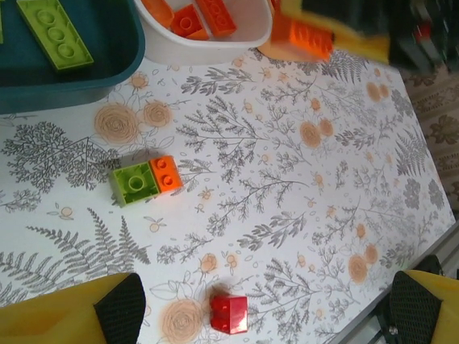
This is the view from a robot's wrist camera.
If I nudge the gripper to the left, will it move toward the small red brick near column 229, row 313?
[a] Yes
[b] No
a
Select left or right: which side of the hand is the teal tub near column 80, row 83 on in the photo?
[a] left
[b] right
a
The small red brick near column 229, row 313 doesn't move. Which direction in the frame, up or down, does the teal tub near column 80, row 83 have to travel to reach it?
[a] up
[b] down
b
